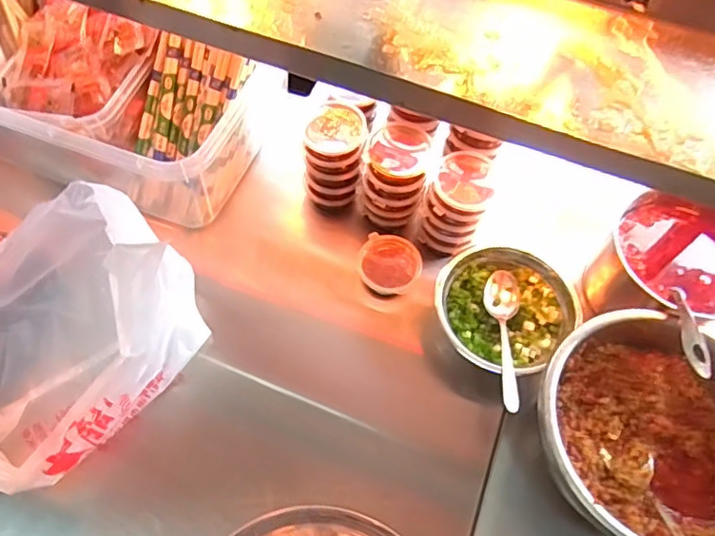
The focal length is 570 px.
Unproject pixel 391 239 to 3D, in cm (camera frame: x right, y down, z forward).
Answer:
(3.4, -3.0, 59.0)

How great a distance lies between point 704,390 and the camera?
0.525m

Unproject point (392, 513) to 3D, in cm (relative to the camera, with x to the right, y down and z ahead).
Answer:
(2.8, 20.4, 47.4)

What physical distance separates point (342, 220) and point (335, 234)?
1.8 centimetres

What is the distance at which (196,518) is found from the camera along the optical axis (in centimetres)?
47.7

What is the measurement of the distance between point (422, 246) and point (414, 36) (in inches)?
12.39

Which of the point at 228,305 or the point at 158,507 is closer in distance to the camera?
the point at 158,507

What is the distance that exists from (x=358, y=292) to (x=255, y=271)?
0.111m

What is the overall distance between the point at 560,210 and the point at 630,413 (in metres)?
0.505

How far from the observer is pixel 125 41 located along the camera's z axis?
56.1 cm

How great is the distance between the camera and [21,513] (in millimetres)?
466

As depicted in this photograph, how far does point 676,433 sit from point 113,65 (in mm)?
634

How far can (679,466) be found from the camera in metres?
0.508

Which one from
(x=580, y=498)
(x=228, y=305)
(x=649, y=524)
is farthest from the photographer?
(x=228, y=305)

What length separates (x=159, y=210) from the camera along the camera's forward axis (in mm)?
614

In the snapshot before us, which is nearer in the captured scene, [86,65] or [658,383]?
[658,383]

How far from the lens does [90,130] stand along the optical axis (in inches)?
20.71

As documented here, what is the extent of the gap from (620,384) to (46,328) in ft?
1.744

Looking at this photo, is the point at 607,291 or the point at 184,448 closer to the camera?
the point at 184,448

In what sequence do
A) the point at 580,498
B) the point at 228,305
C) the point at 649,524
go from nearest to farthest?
1. the point at 580,498
2. the point at 649,524
3. the point at 228,305

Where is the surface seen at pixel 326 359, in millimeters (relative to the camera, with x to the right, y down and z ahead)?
(-30, 88, 547)

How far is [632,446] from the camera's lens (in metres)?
0.503

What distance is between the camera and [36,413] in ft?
1.634
